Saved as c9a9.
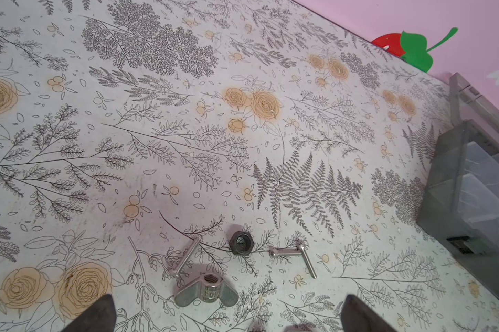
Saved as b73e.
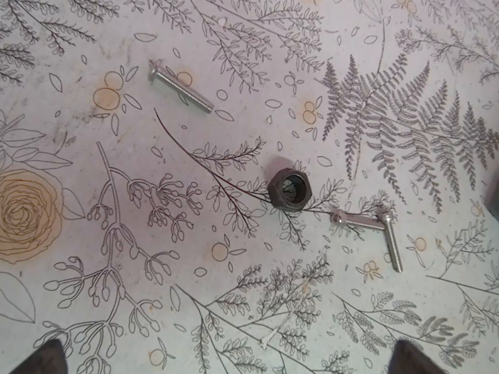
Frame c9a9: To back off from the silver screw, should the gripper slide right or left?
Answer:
Right.
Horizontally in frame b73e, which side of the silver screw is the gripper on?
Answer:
Right.
